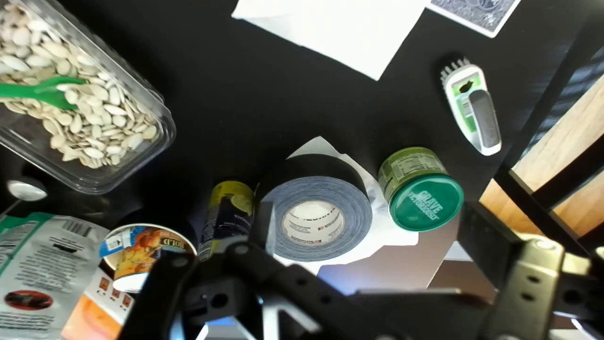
Where in the image can you see the brush? (Use not visible if it's out of view.) -> (474, 108)
Estimate how far point (424, 264) lies from the roll located at (357, 217) in the physical scene. Report lengths in inches. (Use not visible if it's out of view.) -> 8.4 inches.
Report the depth value at point (12, 217). Report lengths in inches. -> 18.4 inches.
Locate a green-lidded jar and estimate the distance from the camera (inches). (Use not visible if it's out of view.) -> (424, 203), 15.7 inches
Any can in view? True or false? -> True.
